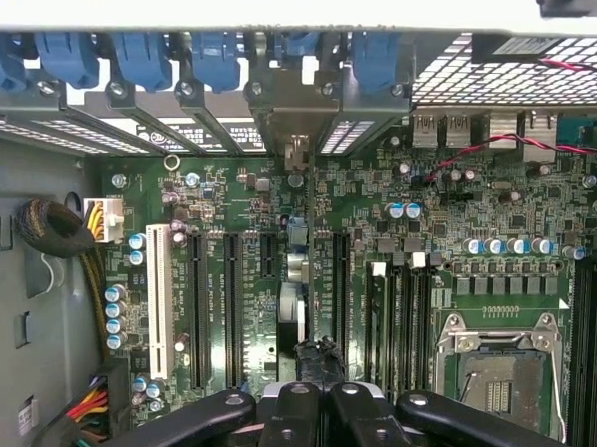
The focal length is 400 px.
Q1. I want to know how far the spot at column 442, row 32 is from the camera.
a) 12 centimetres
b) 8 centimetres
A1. b)

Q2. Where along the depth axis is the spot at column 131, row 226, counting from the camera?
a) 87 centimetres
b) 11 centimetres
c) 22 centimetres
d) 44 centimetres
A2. c)

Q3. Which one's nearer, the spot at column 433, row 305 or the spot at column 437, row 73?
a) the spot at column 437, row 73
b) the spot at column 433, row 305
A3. a)

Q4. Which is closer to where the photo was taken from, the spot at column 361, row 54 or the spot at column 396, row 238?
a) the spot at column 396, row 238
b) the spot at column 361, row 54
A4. b)

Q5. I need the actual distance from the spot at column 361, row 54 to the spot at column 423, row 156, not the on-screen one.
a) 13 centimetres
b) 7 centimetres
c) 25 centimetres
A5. a)

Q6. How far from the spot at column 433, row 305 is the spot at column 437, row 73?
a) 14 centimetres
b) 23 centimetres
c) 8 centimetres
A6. a)

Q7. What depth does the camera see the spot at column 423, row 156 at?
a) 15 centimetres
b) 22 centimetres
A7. b)

